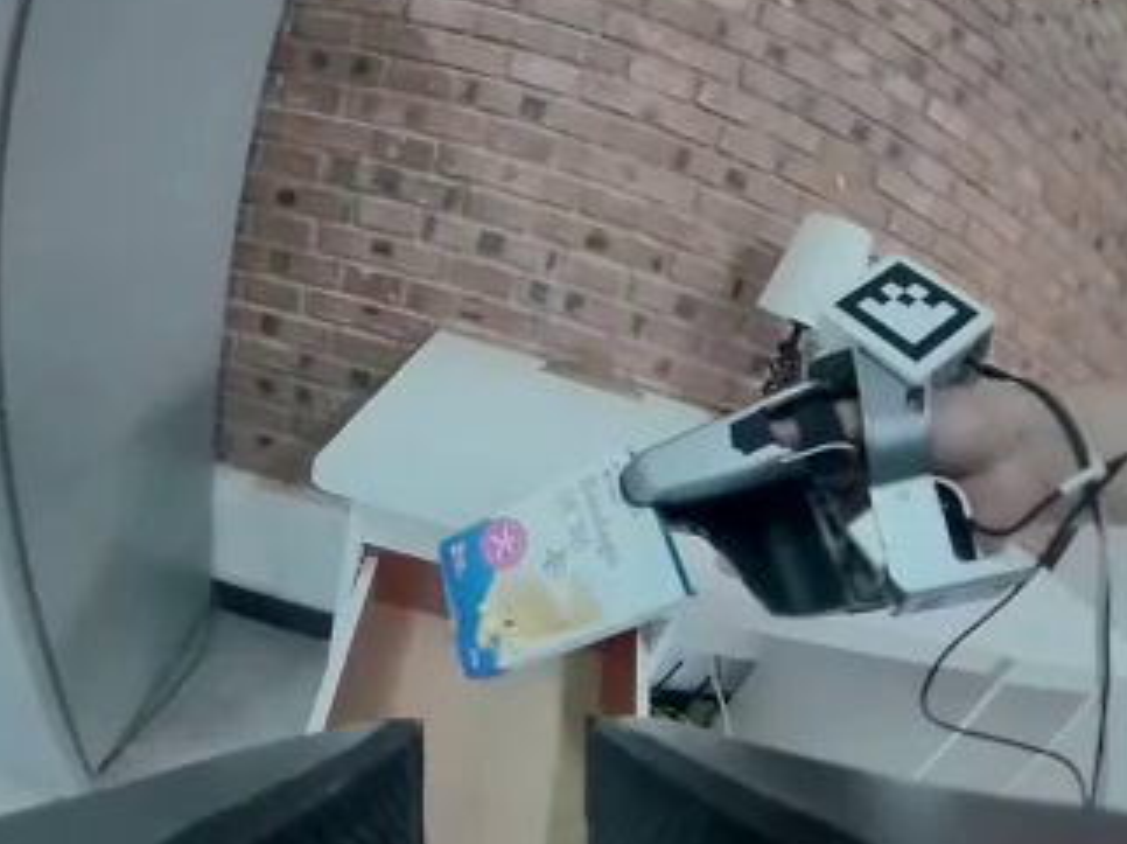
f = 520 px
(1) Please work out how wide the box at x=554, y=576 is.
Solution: My estimate is 0.083 m.
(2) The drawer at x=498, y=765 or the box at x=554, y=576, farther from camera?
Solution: I'd go with the drawer.
